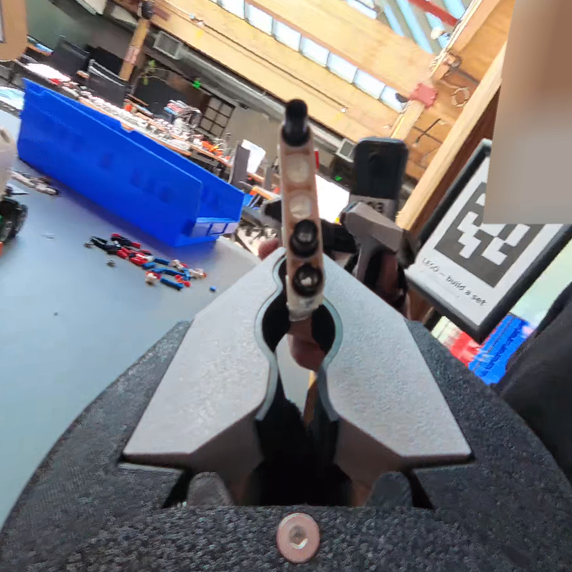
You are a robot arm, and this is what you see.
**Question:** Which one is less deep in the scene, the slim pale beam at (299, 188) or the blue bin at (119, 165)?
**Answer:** slim pale beam

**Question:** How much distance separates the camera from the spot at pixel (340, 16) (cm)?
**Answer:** 499.4

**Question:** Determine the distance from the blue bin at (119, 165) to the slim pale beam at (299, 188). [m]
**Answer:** 0.503

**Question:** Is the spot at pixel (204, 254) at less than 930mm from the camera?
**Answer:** yes

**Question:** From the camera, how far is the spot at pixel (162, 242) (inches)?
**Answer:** 19.9

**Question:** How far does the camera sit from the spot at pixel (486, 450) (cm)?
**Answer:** 6.3

